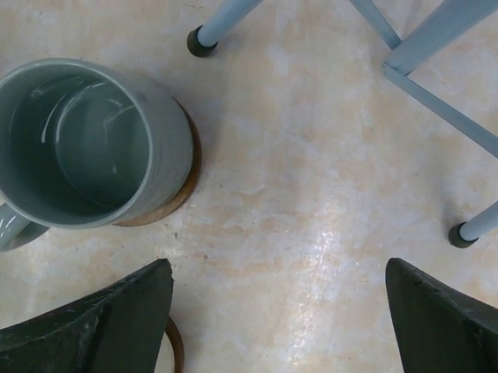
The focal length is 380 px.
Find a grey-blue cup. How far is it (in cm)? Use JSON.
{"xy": [73, 142], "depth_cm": 27.2}
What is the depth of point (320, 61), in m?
0.295
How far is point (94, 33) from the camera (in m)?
0.283
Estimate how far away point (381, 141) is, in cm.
30.5
